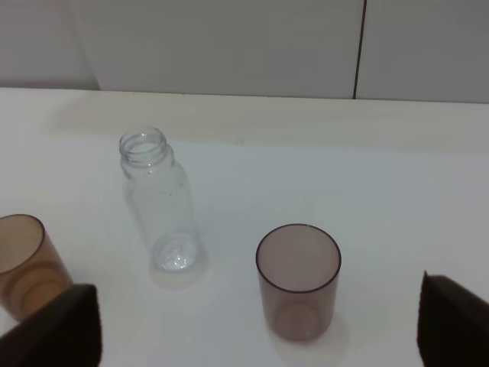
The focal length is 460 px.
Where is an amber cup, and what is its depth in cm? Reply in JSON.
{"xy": [298, 255], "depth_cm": 40.9}
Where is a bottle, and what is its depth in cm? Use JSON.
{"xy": [157, 186], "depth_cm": 40.8}
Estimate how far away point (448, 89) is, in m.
0.64
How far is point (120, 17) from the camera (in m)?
0.64
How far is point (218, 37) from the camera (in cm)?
63.8
